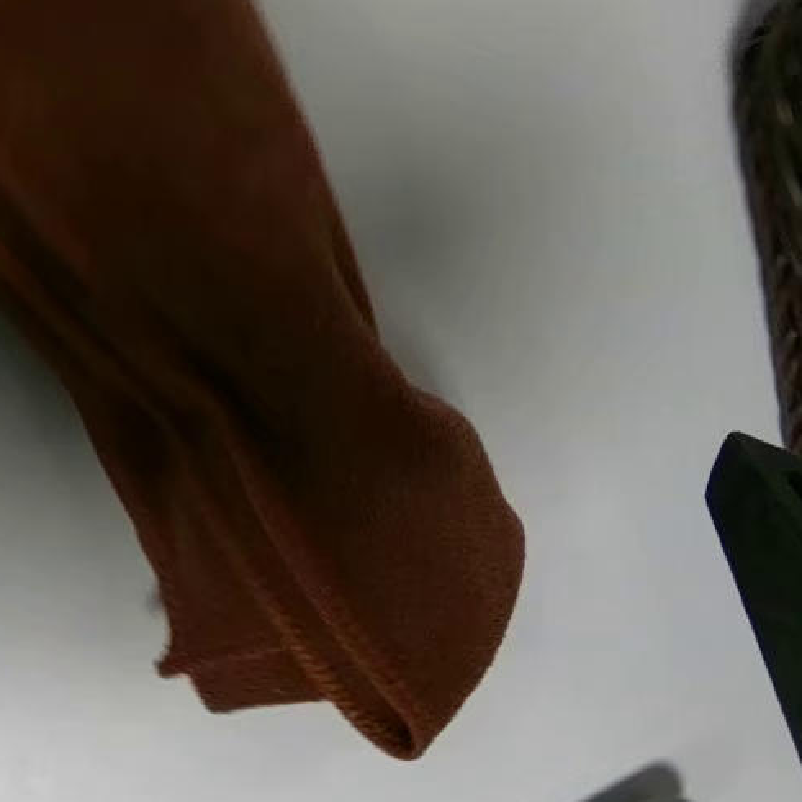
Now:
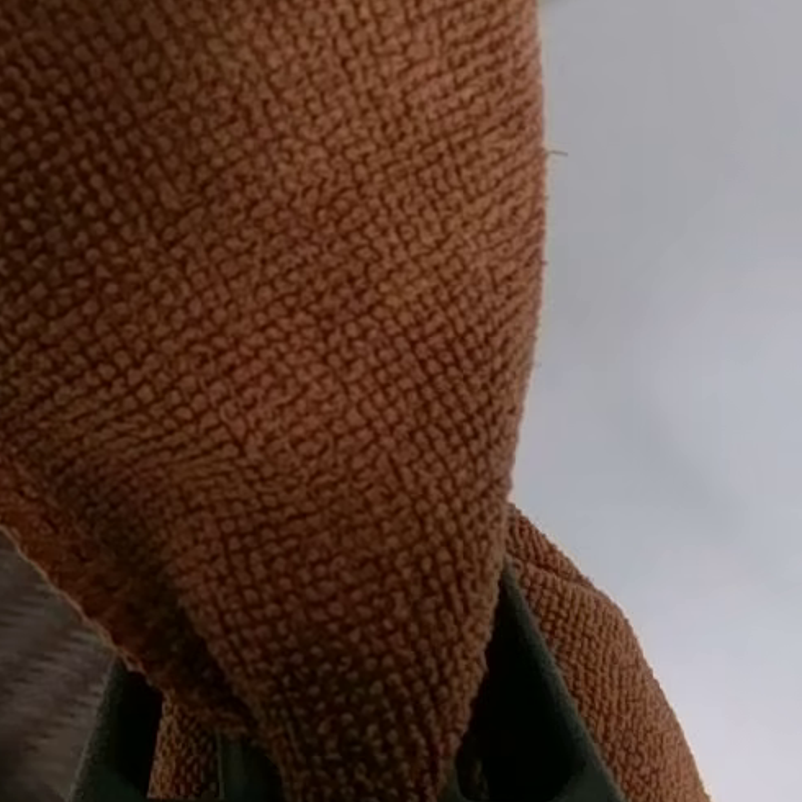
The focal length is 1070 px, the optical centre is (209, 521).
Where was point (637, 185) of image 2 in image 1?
out of view
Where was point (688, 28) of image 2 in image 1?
out of view
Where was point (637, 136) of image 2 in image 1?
out of view
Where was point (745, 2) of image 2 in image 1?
out of view
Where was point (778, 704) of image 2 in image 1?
out of view
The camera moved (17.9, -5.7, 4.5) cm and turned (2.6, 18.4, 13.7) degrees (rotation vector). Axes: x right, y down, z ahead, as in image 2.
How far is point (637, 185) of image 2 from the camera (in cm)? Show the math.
Same point in image 1: out of view, so can't triangulate
Depth ≈ 43.8 cm
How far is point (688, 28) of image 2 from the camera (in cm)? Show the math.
Same point in image 1: out of view, so can't triangulate
Depth ≈ 42.3 cm
